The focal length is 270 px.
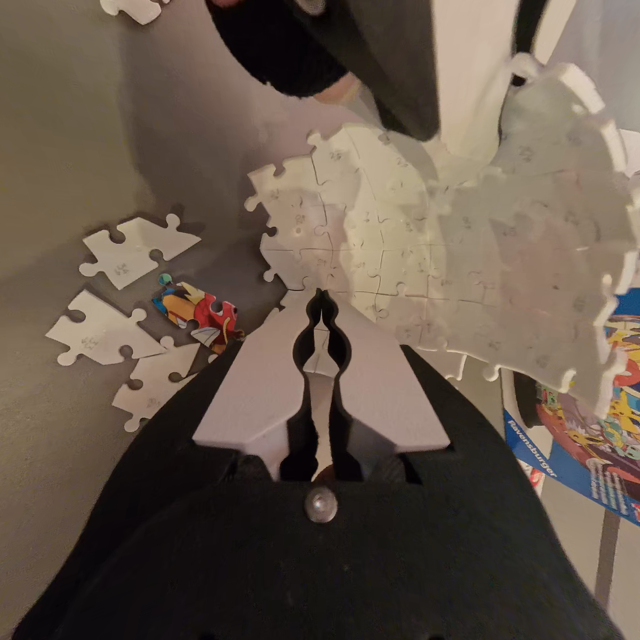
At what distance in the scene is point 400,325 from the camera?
0.14 meters

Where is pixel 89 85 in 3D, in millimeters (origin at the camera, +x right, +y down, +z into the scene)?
(-90, -91, 105)

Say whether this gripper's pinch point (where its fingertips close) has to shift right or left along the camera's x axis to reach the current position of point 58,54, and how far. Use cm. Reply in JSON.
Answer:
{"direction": "left", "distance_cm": 9.8}

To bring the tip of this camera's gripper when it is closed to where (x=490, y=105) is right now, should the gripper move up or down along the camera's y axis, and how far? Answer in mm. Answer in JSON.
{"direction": "up", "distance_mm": 35}

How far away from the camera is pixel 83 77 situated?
0.10 meters

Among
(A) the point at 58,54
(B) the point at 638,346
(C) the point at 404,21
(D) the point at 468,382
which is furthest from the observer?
(D) the point at 468,382

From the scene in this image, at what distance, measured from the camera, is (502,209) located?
0.09 m

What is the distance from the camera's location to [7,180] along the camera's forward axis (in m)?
0.10

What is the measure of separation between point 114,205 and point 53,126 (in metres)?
0.03

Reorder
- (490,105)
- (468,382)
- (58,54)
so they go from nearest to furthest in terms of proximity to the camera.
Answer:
(490,105) → (58,54) → (468,382)

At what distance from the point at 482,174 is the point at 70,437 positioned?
0.19 meters

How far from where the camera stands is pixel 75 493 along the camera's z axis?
118mm

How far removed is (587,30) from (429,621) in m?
0.38

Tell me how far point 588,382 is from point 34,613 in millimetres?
120

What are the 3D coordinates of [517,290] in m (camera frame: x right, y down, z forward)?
(0.069, -0.010, 0.094)

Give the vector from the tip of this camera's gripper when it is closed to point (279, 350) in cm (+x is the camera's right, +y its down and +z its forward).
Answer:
(-1.4, 2.5, -6.0)

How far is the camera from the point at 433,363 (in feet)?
0.44

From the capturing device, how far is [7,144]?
0.322ft

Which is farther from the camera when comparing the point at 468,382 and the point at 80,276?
the point at 468,382

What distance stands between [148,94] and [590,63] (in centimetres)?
33.6

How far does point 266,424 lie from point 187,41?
6.28 inches

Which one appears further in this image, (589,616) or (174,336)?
(174,336)

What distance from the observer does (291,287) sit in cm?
14.6

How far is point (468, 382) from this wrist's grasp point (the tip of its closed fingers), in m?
0.14

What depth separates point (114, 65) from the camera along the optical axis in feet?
0.35

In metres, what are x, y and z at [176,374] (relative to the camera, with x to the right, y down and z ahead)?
(-0.068, 0.026, 0.128)

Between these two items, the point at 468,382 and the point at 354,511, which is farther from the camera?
the point at 468,382
